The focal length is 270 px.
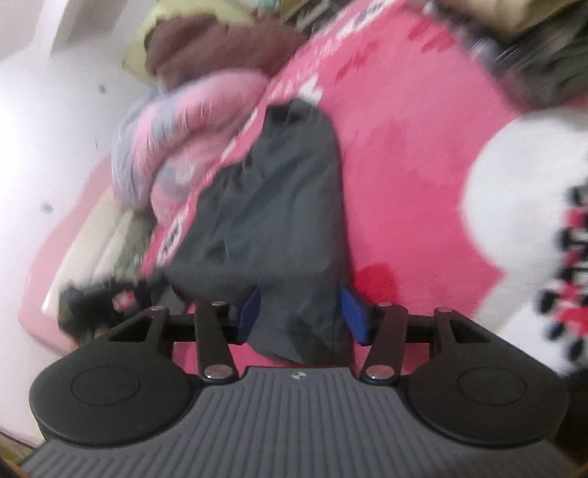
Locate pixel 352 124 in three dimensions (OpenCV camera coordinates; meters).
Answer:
(0.062, -0.115, 0.296)

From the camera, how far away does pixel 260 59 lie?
3.388 ft

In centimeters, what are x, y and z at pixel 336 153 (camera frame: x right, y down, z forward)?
(3.8, -7.3, 27.2)

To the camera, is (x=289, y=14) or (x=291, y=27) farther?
(x=289, y=14)

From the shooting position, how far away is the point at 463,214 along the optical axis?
131 millimetres

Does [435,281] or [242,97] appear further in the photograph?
[242,97]

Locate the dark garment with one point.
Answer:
[279,206]

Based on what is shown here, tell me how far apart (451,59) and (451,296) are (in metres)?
0.244

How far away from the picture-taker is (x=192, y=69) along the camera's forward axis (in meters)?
1.011

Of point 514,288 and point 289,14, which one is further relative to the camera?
point 289,14

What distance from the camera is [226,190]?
1.507 feet

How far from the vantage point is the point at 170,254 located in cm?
77.9

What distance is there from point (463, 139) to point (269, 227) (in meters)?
0.189

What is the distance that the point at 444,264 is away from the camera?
12.8 cm

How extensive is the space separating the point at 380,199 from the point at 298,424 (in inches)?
6.78

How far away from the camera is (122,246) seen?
47.21 inches

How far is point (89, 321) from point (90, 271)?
1.174 m

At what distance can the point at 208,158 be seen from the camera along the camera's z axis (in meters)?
0.944
